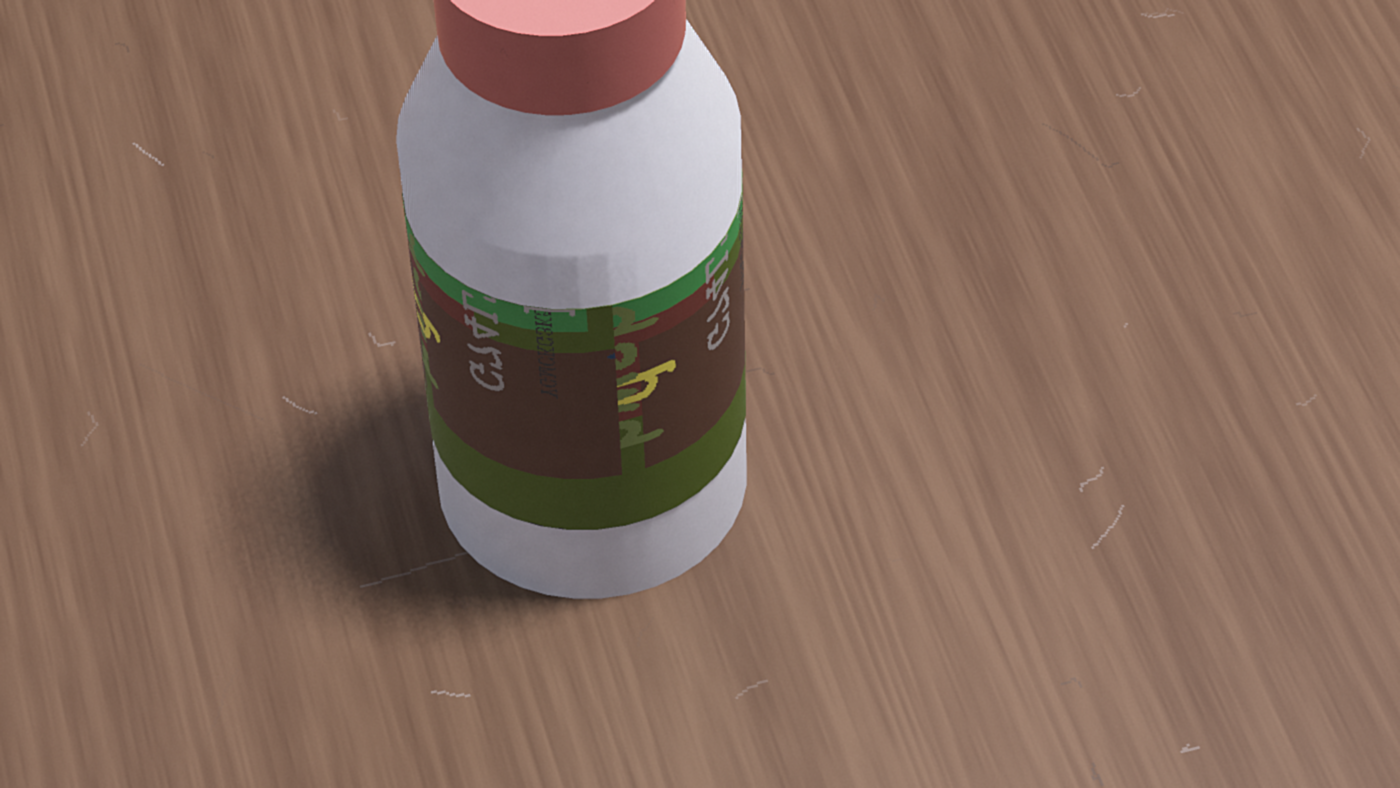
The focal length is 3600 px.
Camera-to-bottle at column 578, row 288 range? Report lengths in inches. approx. 17.2 in
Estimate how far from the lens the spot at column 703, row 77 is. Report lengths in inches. approx. 17.2 in
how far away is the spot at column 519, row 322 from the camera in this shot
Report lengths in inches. approx. 17.5 in
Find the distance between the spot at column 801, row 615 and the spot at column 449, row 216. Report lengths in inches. approx. 3.2 in
